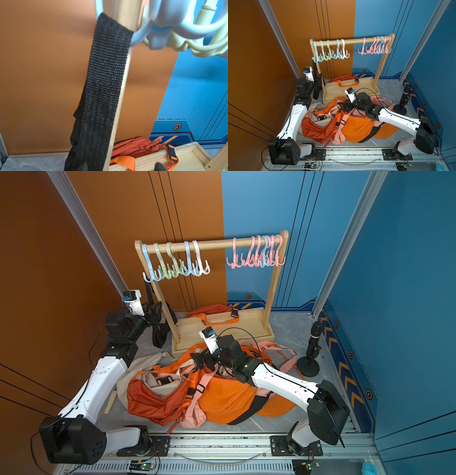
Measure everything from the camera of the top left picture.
[request] Tell me how far the end effector's fingertips are from the rack post at (125, 6). Reply in plain English.
[reply] Estimated at 10.8 centimeters.
